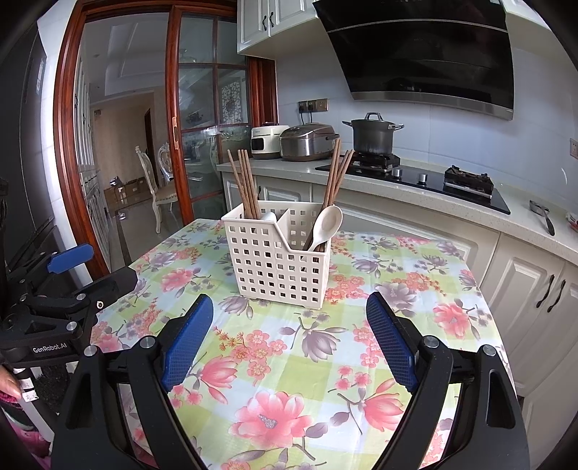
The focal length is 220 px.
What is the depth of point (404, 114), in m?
0.975
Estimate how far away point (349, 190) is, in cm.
79.0
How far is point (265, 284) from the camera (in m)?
0.340
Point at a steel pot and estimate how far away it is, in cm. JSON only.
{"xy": [372, 134], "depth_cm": 84.1}
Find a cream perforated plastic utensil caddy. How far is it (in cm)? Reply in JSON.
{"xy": [271, 266], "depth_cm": 31.9}
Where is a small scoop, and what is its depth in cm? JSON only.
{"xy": [328, 222], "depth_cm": 30.7}
